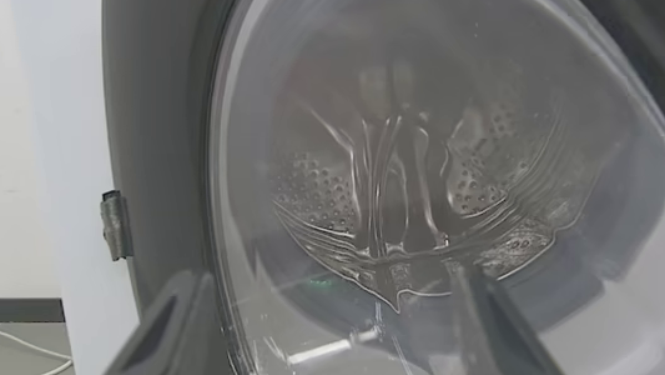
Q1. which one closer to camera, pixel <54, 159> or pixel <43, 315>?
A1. Pixel <54, 159>.

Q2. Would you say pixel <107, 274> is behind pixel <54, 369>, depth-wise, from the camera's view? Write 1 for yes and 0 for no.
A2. 0

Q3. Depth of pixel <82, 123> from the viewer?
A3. The camera is 42.6 centimeters from pixel <82, 123>.

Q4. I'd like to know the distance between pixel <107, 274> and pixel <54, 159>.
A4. I'd say 9.2 centimeters.

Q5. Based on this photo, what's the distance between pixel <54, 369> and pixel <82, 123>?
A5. It comes to 74.0 centimeters.

